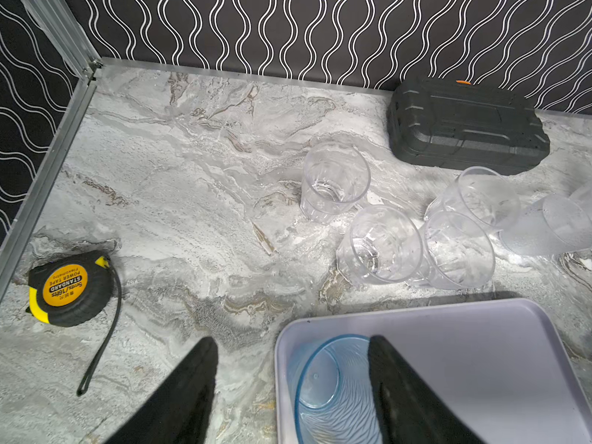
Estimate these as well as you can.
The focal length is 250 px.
Q: Measure the gap from the fingertips to the ribbed blue tumbler located at [329, 392]. (Unit: inches) Format: JSON
A: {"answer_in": 9.2}
